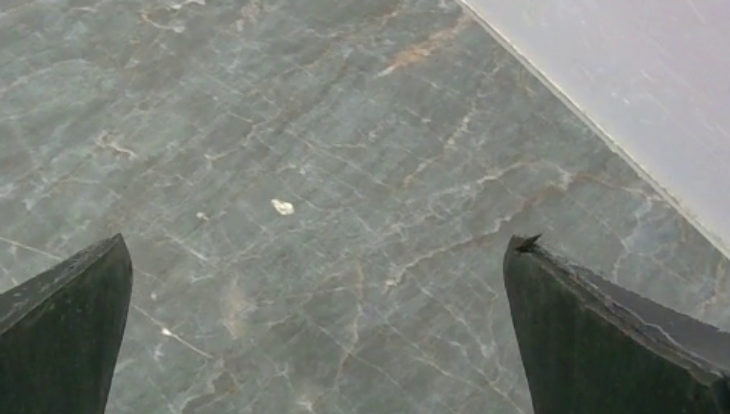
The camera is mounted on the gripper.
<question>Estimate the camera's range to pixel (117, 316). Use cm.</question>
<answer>Approximately 14 cm.</answer>
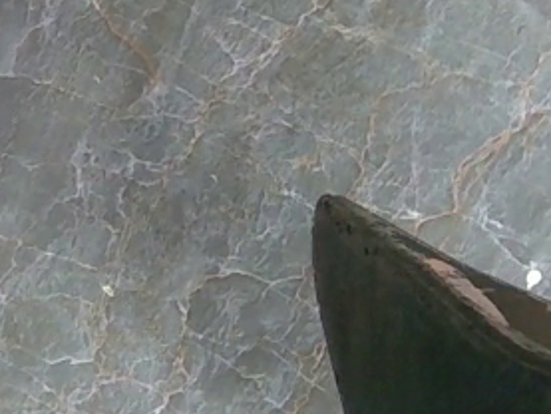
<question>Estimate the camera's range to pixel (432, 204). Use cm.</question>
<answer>Approximately 23 cm.</answer>
